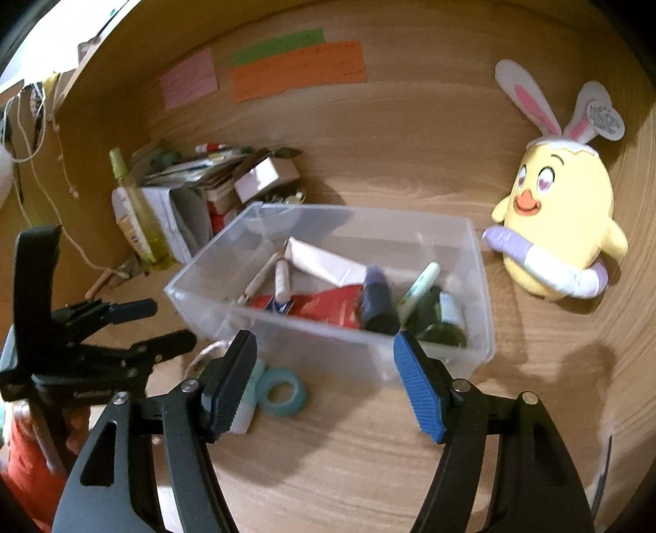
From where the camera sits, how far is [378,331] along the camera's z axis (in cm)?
16.6

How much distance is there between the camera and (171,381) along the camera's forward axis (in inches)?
8.13

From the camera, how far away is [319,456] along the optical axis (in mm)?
148

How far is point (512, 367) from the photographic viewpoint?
16.9cm

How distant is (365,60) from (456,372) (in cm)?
34.9

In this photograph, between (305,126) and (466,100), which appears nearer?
(466,100)

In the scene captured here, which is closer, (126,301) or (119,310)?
(119,310)

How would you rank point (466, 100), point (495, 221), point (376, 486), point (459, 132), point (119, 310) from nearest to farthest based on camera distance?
1. point (376, 486)
2. point (119, 310)
3. point (466, 100)
4. point (459, 132)
5. point (495, 221)

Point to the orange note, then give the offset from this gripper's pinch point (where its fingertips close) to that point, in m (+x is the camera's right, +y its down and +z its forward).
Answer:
(299, 70), offset (-0.033, -0.315, 0.138)

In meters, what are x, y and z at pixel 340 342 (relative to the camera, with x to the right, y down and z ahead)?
(0.010, 0.044, 0.154)

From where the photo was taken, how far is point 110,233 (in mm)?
369

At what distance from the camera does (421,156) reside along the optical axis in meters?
0.297

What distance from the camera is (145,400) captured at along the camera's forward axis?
0.064 meters

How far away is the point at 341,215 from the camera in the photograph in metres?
0.271

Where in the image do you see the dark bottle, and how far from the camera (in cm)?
[375, 299], 18.0 cm

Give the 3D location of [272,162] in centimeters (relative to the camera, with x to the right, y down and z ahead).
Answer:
(-6.8, -14.7, 31.1)

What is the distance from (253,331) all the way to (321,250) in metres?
0.137

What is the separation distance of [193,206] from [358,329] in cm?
27.9

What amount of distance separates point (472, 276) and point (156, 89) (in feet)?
2.001

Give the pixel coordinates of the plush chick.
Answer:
[562, 222]
